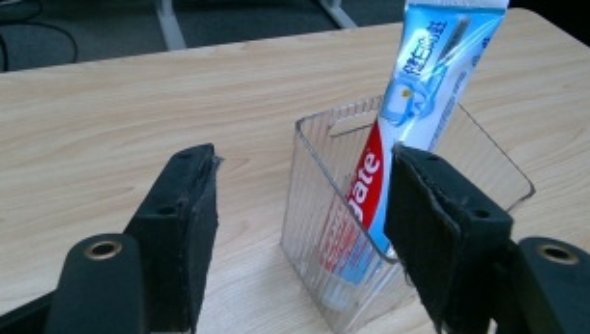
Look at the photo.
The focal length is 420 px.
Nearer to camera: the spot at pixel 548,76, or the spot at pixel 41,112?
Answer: the spot at pixel 41,112
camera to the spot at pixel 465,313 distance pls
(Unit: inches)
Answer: 3.1 inches
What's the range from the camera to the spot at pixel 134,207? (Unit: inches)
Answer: 12.2 inches
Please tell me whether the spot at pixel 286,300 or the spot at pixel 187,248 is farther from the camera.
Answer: the spot at pixel 286,300
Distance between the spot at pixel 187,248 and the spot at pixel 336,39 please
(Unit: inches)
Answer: 18.8 inches
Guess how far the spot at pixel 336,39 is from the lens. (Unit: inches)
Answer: 20.2 inches
